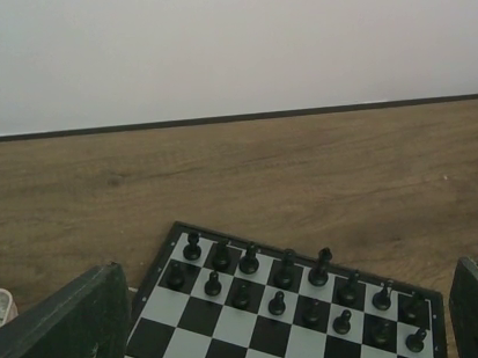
* **the board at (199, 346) axial distance ahead of gripper (millimetres):** 187
* **TCP correction for the board (millimetres):** left by 73 and down by 250
